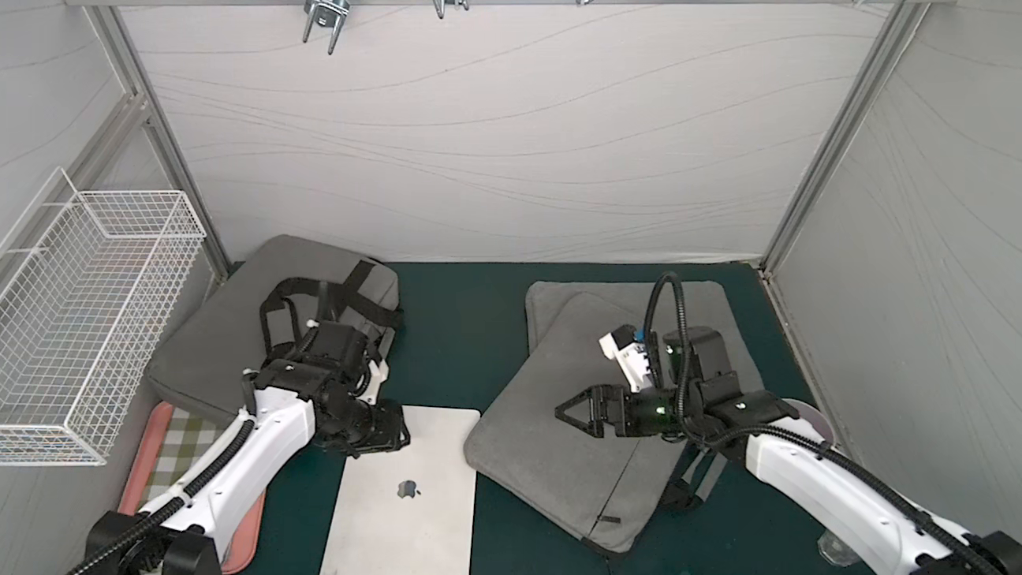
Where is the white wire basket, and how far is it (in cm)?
(44, 356), 69.7 cm
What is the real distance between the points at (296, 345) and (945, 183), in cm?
104.2
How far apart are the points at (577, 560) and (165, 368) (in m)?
0.741
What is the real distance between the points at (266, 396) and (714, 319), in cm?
86.2
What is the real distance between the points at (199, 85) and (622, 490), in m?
0.940
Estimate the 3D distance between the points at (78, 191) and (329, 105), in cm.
40.0
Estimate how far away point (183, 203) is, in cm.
77.5
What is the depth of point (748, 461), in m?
0.591
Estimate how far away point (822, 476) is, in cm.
52.4
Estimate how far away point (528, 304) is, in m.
1.146
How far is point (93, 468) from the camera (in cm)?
60.3
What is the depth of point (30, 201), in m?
0.691
